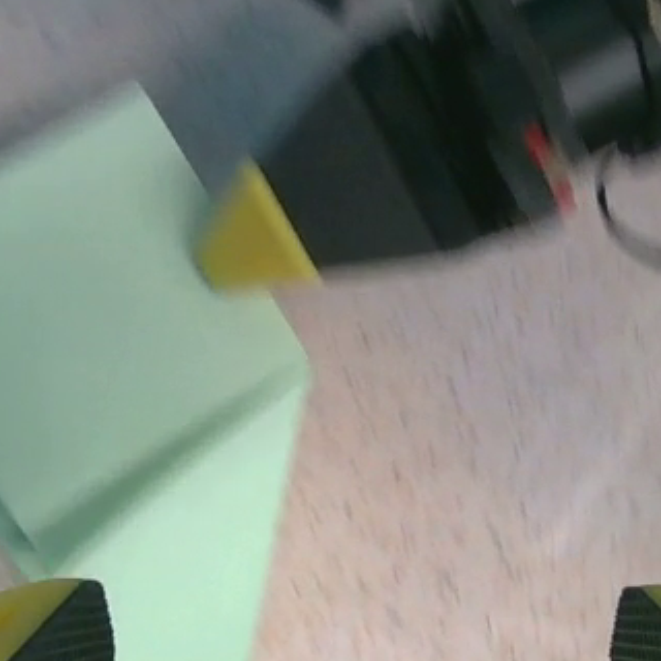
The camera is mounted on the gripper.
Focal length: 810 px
1. Side of the paper located at (x=71, y=335) with respect to the end effector: left or right?
left
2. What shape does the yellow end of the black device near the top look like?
Roughly a triangular wedge
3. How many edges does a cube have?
Twelve
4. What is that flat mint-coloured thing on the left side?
A folded sheet of paper
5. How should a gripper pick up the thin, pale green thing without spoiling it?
Pinch it lightly by an edge and lift slowly so it doesn't crumple or tear.
